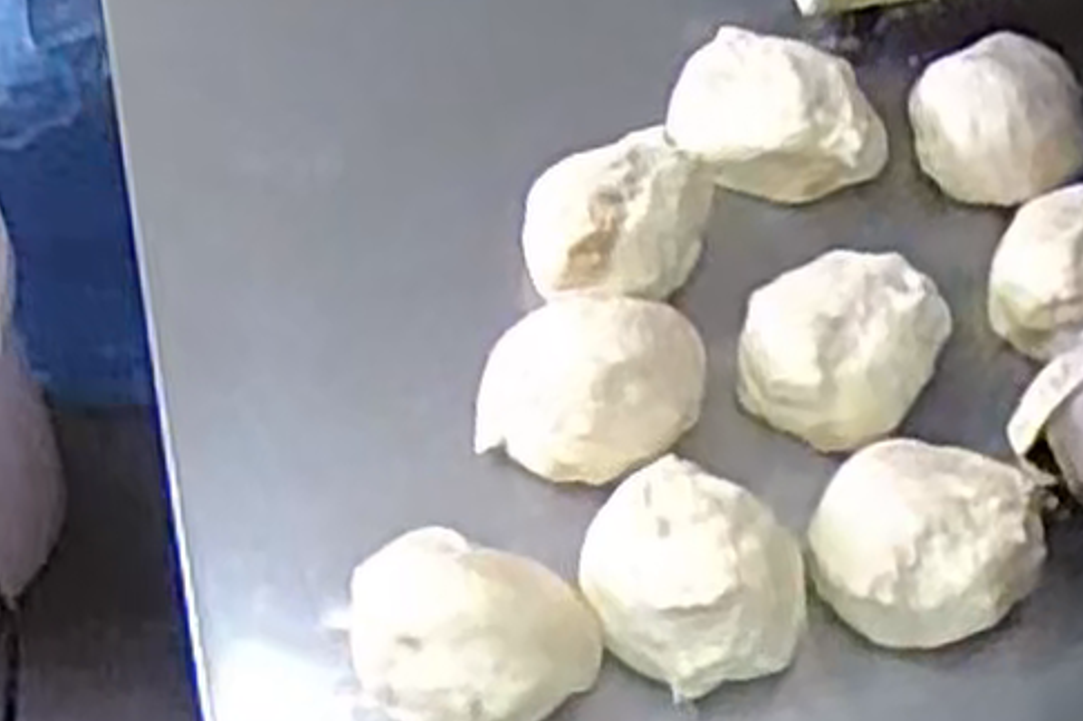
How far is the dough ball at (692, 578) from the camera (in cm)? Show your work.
Endpoints: (685, 457), (685, 702)
Physical size ≈ 7.8 cm
Apparent size = 702 − 457 = 245 px
Focal length ≈ 1730 px
Distance = focal length × physical size / apparent size = 1730 × 7.8 / 245 = 55.1 cm
